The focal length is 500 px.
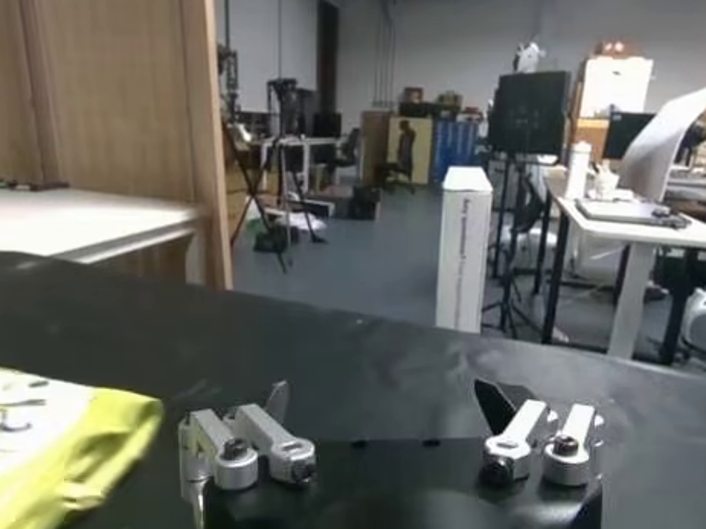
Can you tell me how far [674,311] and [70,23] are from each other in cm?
250.1

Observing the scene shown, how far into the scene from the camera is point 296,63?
697.5 cm

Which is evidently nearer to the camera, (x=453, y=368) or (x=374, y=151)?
(x=453, y=368)

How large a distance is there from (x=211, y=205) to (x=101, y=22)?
770mm

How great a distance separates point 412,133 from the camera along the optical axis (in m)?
7.050

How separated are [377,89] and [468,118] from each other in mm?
1428

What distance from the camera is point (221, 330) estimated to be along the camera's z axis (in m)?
0.585

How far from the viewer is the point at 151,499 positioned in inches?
12.88

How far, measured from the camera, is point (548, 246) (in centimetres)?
362.9

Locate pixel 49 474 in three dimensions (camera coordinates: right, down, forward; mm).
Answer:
(-179, 124, 294)

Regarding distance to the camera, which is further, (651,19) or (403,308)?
(651,19)

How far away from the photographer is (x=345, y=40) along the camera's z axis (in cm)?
731.2

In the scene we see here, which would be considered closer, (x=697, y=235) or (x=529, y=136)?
(x=697, y=235)

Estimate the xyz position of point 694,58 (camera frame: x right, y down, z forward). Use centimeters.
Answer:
(442.5, -266.3, 644.8)

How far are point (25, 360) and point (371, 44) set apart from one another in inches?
295.42

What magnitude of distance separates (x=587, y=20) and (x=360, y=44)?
3.070 meters

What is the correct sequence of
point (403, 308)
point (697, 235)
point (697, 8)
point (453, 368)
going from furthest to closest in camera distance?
point (697, 8)
point (403, 308)
point (697, 235)
point (453, 368)

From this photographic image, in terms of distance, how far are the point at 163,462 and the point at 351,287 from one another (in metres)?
2.860

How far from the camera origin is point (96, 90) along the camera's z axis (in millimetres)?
1662

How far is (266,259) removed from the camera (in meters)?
3.721

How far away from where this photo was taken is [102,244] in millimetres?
1046

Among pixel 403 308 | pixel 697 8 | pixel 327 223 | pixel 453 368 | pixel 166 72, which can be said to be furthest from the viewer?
pixel 697 8

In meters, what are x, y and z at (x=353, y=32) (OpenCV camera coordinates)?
(0.003, -3.322, 7.262)
